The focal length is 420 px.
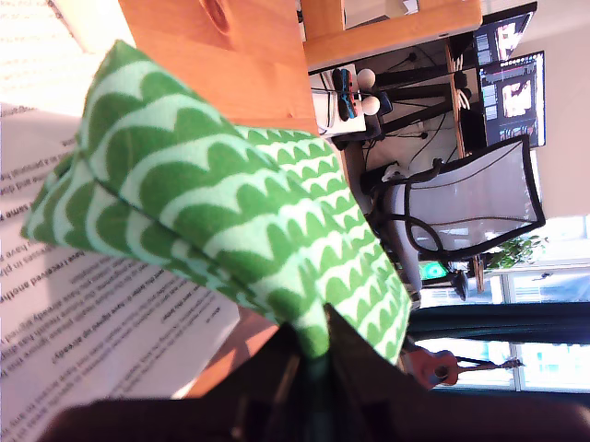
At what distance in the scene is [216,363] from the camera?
0.249 metres

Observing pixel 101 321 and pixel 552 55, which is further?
pixel 552 55

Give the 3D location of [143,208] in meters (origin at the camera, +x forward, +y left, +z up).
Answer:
(0.111, 0.042, 0.005)

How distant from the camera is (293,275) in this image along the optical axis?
10.9 centimetres

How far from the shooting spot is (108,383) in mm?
181

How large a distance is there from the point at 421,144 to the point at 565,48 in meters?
1.024

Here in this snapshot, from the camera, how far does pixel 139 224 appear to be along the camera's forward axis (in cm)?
12.0

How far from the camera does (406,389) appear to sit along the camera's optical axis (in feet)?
0.263

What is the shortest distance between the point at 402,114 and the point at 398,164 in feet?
1.135

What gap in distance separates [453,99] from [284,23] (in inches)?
101.96

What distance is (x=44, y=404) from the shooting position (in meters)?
0.155

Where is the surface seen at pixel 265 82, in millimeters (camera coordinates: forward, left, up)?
(356, 30, 123)

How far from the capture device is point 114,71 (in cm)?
10.9

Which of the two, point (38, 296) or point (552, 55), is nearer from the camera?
point (38, 296)

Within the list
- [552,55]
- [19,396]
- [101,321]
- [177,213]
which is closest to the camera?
[177,213]

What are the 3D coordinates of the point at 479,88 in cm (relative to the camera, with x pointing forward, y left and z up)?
(276.5, -117.7, 90.7)

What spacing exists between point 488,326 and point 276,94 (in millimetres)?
1644

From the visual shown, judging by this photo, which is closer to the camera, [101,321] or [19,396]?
[19,396]

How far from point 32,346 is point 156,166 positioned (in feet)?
0.322

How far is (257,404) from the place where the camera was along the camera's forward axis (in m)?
0.067

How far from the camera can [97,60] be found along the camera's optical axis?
195 millimetres

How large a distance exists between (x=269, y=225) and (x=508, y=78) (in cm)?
307.7

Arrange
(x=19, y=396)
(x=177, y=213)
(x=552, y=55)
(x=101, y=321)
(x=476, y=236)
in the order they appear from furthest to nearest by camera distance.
(x=552, y=55)
(x=476, y=236)
(x=101, y=321)
(x=19, y=396)
(x=177, y=213)
